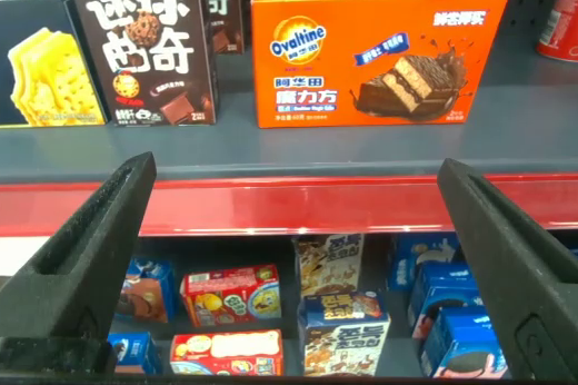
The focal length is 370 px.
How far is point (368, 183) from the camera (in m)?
0.259
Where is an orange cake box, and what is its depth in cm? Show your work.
Position in the image: (370, 52)
Endpoints: (254, 58), (488, 52)
Size in pixels = √((488 − 254)² + (58 − 52)²) = 234 px
True size ≈ 17.5 cm
Depth = focal length × true size ÷ size in pixels = 370 × 17.5 ÷ 234 = 27.7 cm
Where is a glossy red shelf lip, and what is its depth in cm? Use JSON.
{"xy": [243, 206], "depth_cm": 26.6}
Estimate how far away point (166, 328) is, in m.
0.624
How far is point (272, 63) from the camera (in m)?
0.279
